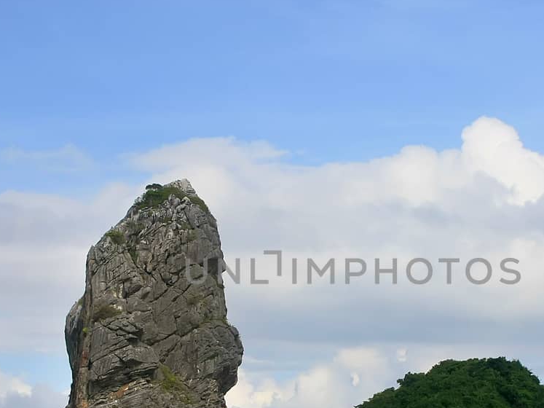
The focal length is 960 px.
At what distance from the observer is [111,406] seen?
7249 centimetres

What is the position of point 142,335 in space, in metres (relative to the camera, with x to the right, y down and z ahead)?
(-10.31, 10.56, 77.50)

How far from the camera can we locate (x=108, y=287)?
80378 mm

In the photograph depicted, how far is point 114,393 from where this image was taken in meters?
74.0

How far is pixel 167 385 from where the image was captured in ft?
253

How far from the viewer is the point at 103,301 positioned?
256 ft

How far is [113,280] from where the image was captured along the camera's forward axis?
80764 millimetres

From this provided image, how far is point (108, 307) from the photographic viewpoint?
254ft

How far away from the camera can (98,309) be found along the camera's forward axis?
7754 centimetres

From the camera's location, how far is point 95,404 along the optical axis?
73.0m
